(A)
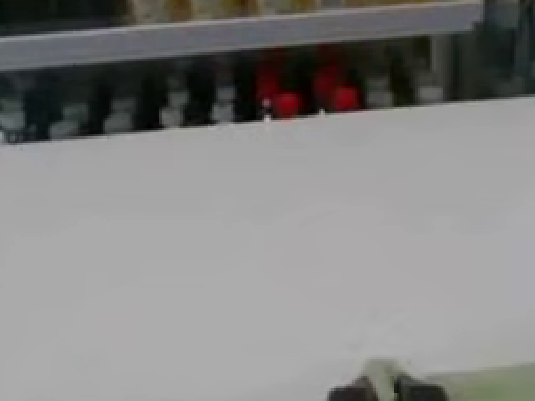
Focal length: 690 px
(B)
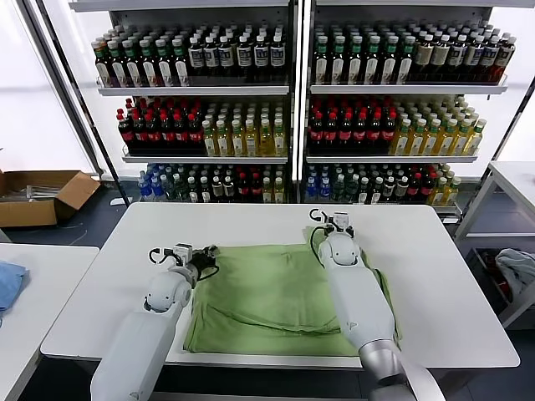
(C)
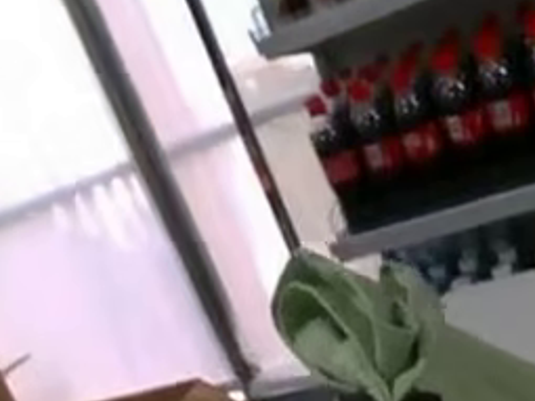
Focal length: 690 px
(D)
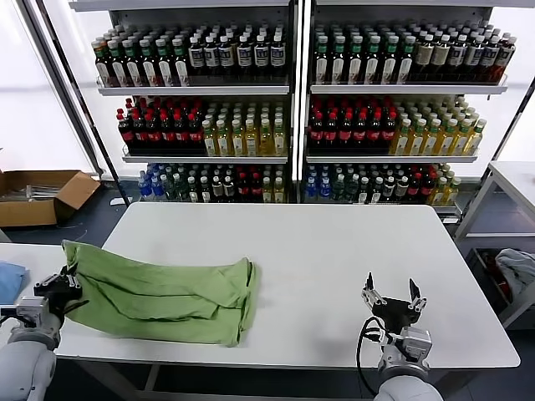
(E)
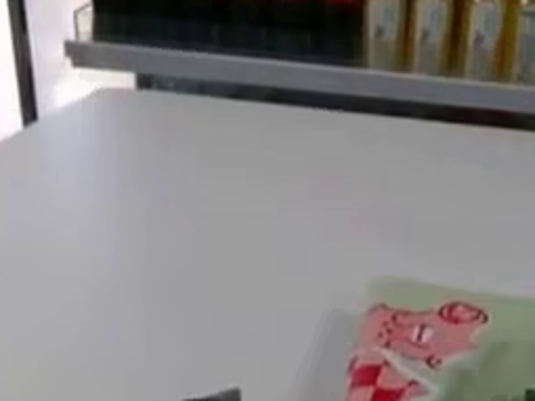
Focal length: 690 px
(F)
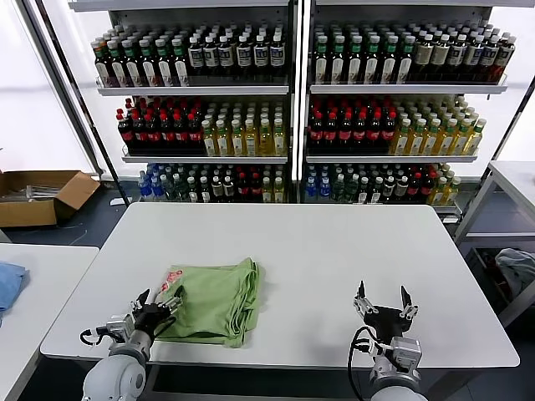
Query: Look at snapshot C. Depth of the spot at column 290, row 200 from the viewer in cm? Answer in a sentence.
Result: The spot at column 290, row 200 sits about 189.7 centimeters away.
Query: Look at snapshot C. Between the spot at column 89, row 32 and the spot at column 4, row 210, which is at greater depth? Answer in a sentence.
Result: The spot at column 4, row 210 is further.
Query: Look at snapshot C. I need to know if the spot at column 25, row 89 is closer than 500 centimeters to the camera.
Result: yes
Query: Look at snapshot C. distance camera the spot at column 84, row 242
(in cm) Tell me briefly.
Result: 224.0 centimeters or so.
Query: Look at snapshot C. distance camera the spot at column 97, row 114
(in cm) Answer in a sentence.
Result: Its depth is about 207.0 centimeters.
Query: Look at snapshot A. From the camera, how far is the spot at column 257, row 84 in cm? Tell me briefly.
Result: 100.0 centimeters, roughly.
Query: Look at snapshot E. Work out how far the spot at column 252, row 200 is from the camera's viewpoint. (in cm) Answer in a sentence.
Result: The depth is 42.2 centimeters.
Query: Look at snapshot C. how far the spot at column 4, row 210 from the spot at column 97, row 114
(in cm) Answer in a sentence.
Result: They're about 49.7 centimeters apart.
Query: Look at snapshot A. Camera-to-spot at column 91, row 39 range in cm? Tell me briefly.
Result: Somewhere near 83.2 centimeters.
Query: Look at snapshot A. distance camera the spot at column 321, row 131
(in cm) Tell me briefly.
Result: 39.2 centimeters or so.
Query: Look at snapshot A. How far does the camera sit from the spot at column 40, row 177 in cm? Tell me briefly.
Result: Looks like 37.8 centimeters.
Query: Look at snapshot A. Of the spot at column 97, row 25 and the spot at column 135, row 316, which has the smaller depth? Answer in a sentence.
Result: The spot at column 135, row 316 is closer to the camera.
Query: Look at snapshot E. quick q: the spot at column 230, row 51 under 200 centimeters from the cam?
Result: yes
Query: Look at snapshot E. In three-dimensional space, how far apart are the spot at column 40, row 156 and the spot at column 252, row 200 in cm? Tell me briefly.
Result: About 14.7 centimeters apart.
